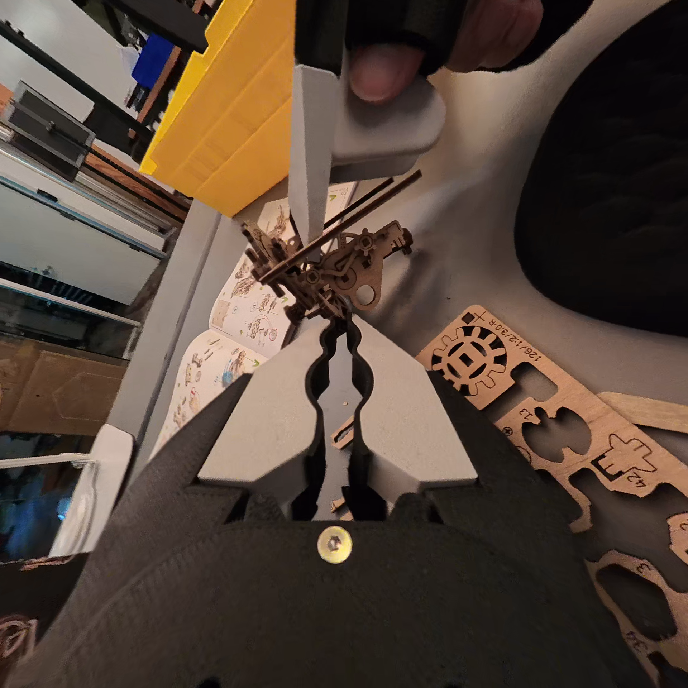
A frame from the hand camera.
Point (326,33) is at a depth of 88 mm.
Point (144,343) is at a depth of 450 mm.
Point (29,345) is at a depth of 1862 mm.
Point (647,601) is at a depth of 76 mm.
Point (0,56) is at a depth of 3138 mm.
